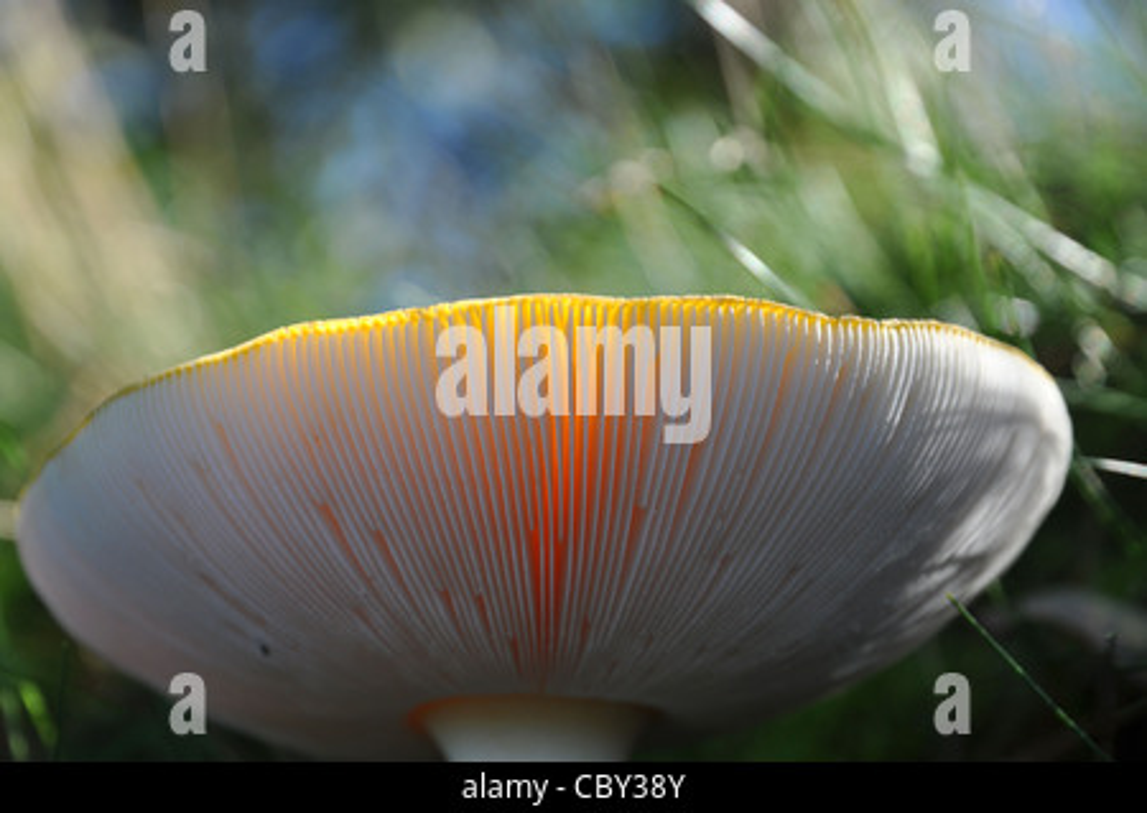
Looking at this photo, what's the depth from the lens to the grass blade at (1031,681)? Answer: About 0.178 metres from the camera.
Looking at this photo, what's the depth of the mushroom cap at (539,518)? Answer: About 0.171 metres from the camera.
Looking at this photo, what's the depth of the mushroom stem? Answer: About 0.201 metres from the camera.
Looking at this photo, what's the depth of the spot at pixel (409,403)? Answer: About 0.161 metres from the camera.
